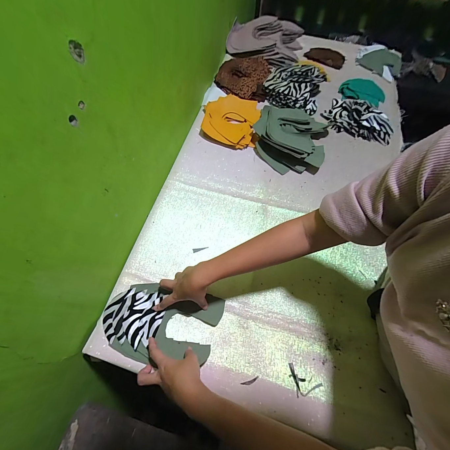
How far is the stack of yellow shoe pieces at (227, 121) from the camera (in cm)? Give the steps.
Edges: (202, 119), (258, 119)
Actual span: about 17.1 cm
Apparent span = 258 - 202 = 56 px
Focal length: about 220 px
Distance from the camera = focal length * actual span / apparent span = 220 * 17.1 / 56 = 67.2 cm
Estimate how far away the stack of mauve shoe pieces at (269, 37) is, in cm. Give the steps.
Edges: (230, 30), (302, 48)
Actual span: about 26.5 cm
Apparent span = sqrt((302 - 230)^2 + (48 - 30)^2) = 74 px
Distance from the camera = focal length * actual span / apparent span = 220 * 26.5 / 74 = 78.8 cm
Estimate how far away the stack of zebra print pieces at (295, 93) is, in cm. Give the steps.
Edges: (264, 82), (325, 82)
Actual span: about 19.6 cm
Apparent span = 325 - 264 = 61 px
Distance from the camera = focal length * actual span / apparent span = 220 * 19.6 / 61 = 70.7 cm
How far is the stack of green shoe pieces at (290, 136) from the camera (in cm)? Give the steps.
Edges: (253, 131), (327, 131)
Actual span: about 21.2 cm
Apparent span = 327 - 253 = 74 px
Distance from the camera = focal length * actual span / apparent span = 220 * 21.2 / 74 = 63.0 cm
